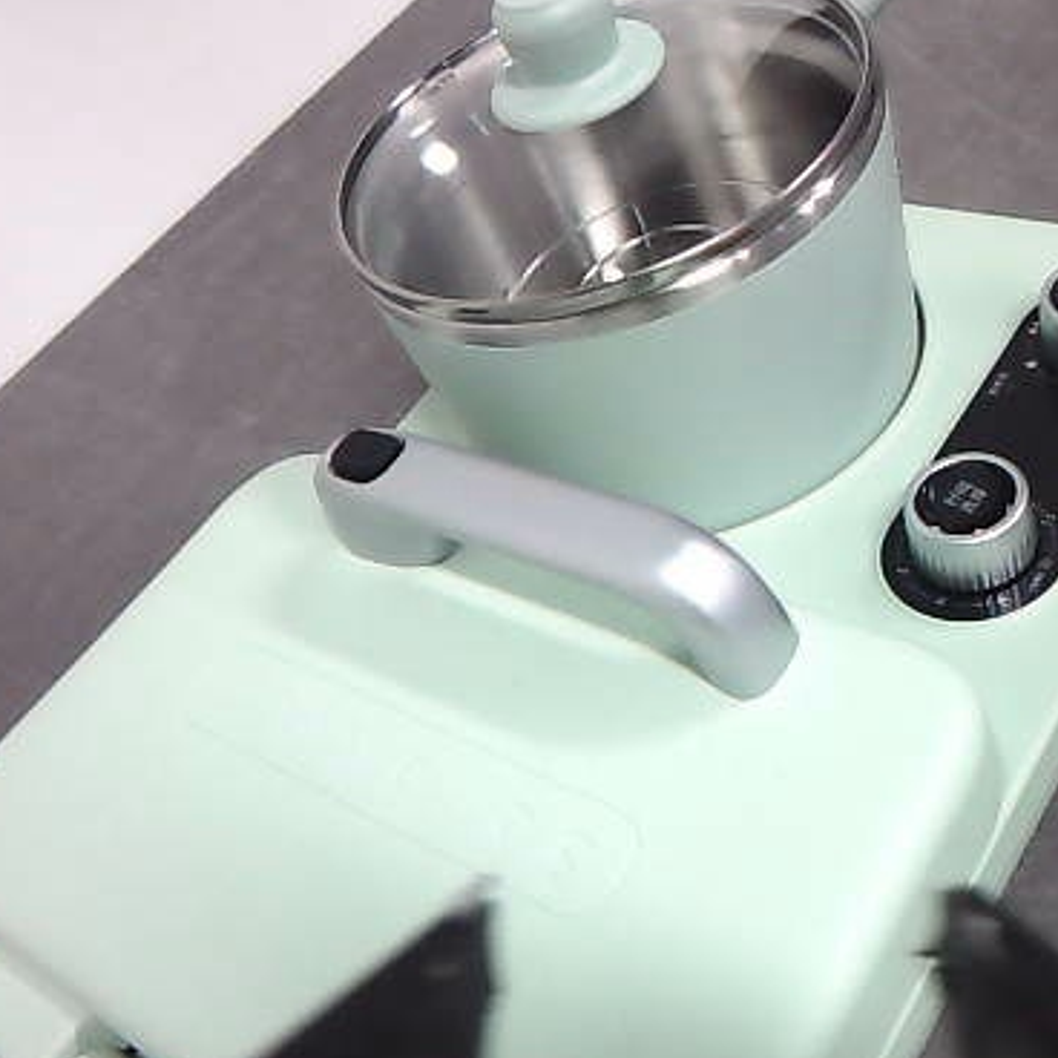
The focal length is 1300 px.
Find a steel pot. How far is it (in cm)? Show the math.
Location: (596, 145)
Edge pixels: (343, 242), (901, 224)
Apparent span = √((901 - 343)² + (242 - 224)²) = 558 px
Actual span ≈ 15.7 cm
Distance from the camera = focal length × actual span / apparent span = 1300 × 15.7 / 558 = 36.6 cm
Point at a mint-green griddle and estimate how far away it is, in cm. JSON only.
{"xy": [314, 740], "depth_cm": 33.5}
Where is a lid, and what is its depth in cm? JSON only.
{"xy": [711, 116], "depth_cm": 41.7}
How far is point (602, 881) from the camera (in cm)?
28.6
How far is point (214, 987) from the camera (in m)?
0.299
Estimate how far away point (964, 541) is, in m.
0.327
